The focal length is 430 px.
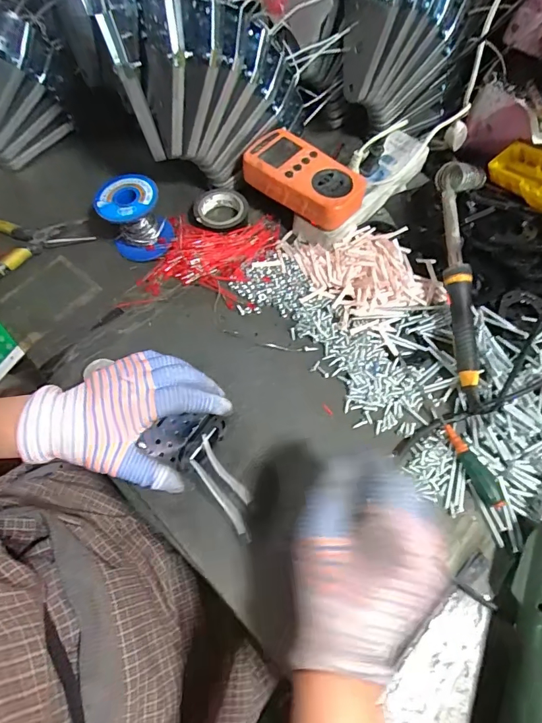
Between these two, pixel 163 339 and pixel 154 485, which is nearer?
pixel 154 485

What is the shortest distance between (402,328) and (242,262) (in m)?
0.181

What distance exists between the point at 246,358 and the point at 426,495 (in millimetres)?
203

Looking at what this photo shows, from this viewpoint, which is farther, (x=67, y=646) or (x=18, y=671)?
(x=67, y=646)

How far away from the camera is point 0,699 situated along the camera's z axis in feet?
0.699

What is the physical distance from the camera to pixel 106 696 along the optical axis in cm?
32.9

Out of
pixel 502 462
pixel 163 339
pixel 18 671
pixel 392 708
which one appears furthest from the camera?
pixel 163 339

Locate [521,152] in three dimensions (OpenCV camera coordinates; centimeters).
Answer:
(29.8, -24.8, 50.7)

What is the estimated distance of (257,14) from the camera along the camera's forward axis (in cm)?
41.0

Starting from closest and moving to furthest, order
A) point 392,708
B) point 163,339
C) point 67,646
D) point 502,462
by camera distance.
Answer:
point 392,708
point 67,646
point 502,462
point 163,339

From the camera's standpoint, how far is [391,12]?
0.402 meters

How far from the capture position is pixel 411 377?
41.4 centimetres

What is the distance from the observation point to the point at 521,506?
1.204 ft

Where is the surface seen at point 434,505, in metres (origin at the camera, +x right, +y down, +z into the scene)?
(0.139, 0.122, 0.363)

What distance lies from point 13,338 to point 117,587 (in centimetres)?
25.7

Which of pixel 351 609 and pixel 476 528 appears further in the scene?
pixel 476 528

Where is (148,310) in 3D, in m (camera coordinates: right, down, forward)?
(-0.126, -0.052, 0.438)

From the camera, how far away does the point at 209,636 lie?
0.427m

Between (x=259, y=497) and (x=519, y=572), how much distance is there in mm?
209

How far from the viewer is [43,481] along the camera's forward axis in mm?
478

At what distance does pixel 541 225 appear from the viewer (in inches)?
17.76

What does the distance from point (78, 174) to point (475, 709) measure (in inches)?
26.82

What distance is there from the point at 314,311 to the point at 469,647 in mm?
311
